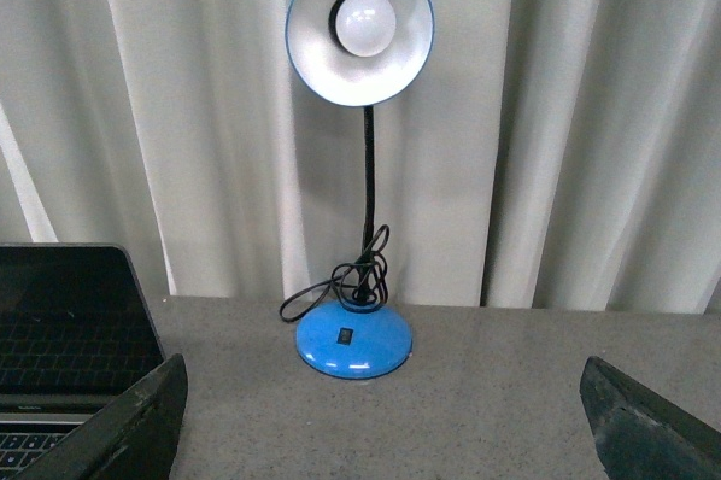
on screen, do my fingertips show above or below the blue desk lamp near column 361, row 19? Below.
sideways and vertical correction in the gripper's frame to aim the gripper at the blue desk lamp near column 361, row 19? Right by 11mm and up by 46mm.
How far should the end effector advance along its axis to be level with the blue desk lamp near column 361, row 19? 343mm.
